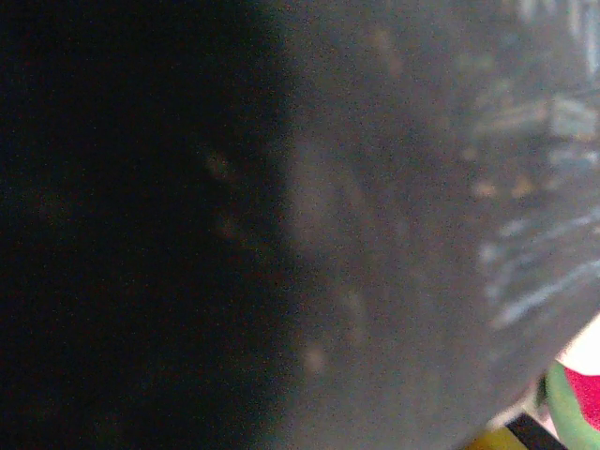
1. Is pixel (562, 421) more distant from the camera than 9.5 centimeters? Yes or no?
Yes.
2. Along the viewing direction, how far away is pixel (592, 360)? No need to be exact.
From the look of it, pixel (592, 360) is 18 centimeters from the camera.
3. how far apart pixel (580, 409) and pixel (562, 383)
No need to be exact.
The segment joining pixel (580, 409) and pixel (562, 383) has a length of 2 centimeters.
4. How far away from the viewer does pixel (580, 409) sit? No need to be exact.
From the lens, pixel (580, 409) is about 20 centimeters away.
5. From this vantage point, how far off is pixel (562, 383)? No need to be exact.
The camera sees pixel (562, 383) at a depth of 22 centimeters.
6. How far does pixel (561, 412) lie from the point of view of this shot? No need to be exact.
The scene depth at pixel (561, 412) is 23 centimeters.
